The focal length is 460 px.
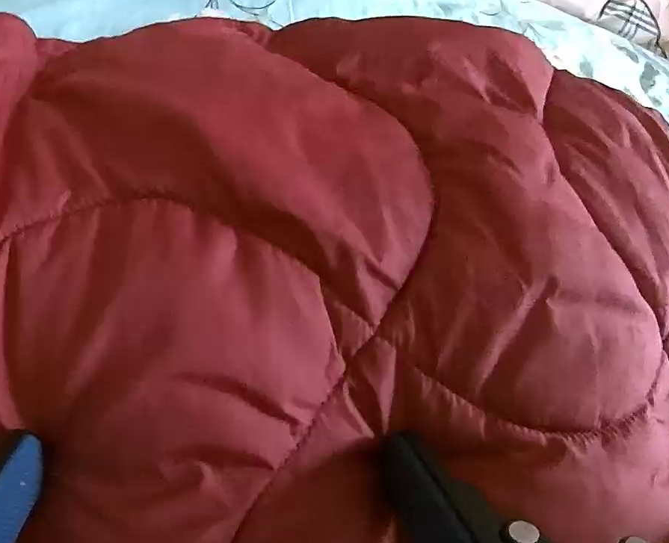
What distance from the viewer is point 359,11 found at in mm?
393

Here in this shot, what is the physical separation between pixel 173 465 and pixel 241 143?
86mm

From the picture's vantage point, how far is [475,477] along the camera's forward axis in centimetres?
10.4

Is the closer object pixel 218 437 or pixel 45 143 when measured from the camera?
pixel 218 437

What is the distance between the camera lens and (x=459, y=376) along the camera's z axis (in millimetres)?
107

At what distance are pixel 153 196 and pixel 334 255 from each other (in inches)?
1.97

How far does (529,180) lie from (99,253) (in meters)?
0.13

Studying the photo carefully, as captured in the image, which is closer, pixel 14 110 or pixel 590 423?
pixel 590 423

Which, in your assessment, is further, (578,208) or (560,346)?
(578,208)

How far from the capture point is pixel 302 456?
0.327ft

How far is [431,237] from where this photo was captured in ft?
0.42

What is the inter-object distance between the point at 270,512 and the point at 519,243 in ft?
0.31

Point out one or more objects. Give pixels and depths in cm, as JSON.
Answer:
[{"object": "dark red quilted padded jacket", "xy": [176, 284], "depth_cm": 10.3}]

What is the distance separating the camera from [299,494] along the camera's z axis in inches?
3.76

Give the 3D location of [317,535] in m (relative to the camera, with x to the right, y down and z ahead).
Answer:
(-0.001, 0.058, 0.091)

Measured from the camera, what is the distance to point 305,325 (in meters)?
0.11

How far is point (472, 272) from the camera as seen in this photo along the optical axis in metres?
0.12

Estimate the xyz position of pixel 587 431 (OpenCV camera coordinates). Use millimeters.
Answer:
(69, 38, 104)
